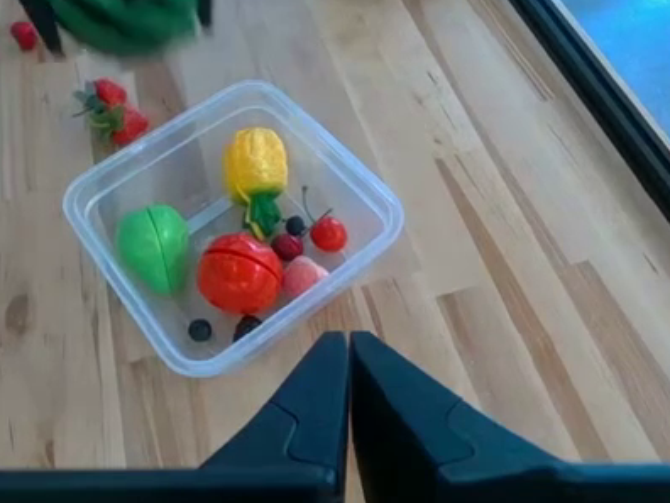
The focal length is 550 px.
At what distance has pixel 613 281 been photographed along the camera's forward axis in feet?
1.301

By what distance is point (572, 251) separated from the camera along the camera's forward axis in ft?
1.338

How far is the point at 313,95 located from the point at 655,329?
31.0 centimetres

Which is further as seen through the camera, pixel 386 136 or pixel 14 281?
pixel 386 136

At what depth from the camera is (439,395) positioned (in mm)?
79

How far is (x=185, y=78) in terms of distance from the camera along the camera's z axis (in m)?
0.485

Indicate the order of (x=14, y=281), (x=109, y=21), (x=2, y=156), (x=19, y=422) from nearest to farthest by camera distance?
(x=109, y=21), (x=19, y=422), (x=14, y=281), (x=2, y=156)

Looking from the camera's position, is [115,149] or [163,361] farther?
[115,149]

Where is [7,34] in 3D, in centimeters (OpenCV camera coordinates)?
(-31.4, -20.8, 51.1)

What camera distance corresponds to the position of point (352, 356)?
0.095 m

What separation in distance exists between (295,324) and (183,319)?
0.253ft

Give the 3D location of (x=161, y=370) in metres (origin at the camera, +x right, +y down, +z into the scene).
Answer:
(-0.116, 0.079, 0.361)

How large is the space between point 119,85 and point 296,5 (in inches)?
7.25

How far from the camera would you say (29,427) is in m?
0.339

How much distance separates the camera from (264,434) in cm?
6.6

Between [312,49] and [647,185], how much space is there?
29.6cm

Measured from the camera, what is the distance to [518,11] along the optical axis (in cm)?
52.7

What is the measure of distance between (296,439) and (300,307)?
11.38 inches

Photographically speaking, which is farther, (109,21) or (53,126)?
(53,126)

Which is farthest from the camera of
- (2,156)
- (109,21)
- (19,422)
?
(2,156)

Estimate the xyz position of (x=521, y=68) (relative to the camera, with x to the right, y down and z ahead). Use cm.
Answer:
(16.1, -15.8, 49.3)

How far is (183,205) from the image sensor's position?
42.0 cm

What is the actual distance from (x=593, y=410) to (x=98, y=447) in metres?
0.310
